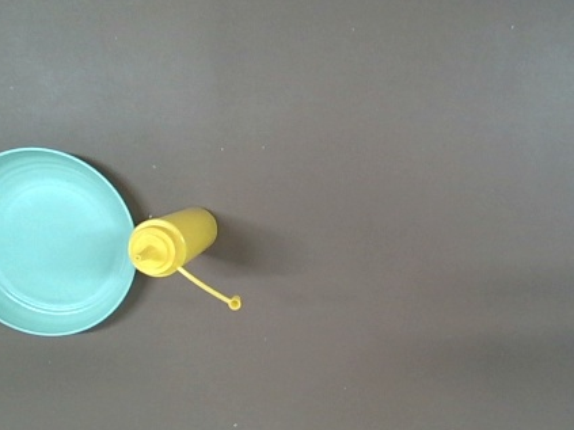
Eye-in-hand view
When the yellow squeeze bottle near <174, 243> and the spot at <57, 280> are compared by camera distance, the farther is the spot at <57, 280>.
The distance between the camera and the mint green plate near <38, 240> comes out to 576 mm.
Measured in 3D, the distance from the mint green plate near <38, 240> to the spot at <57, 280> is 46 mm.
